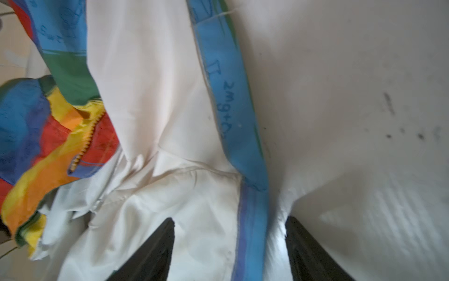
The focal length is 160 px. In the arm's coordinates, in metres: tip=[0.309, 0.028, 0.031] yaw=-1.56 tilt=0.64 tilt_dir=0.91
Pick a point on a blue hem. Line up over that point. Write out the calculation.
Blue hem: pixel (233, 109)
Going straight down, the gripper lands at: (235, 218)
Error right in the image ≈ 0.004 m
Error up in the image ≈ 0.065 m
Image right, in the arm's axes = (cos(yaw), sin(yaw)) = (cos(-1.56), sin(-1.56)) = (0.011, -1.000)
Image up, in the arm's axes = (-sin(yaw), cos(yaw)) = (1.000, 0.011)
Move = error right × image right + error up × image up = 0.004 × (0.011, -1.000) + 0.065 × (1.000, 0.011) = (0.065, -0.003) m
New position = tip + move = (0.309, 0.028) + (0.065, -0.003) = (0.374, 0.025) m
Length of the move = √(0.065² + (-0.003)²) = 0.065 m
Lined up before the move (within 0.02 m)? 0.065 ≥ 0.02, so no
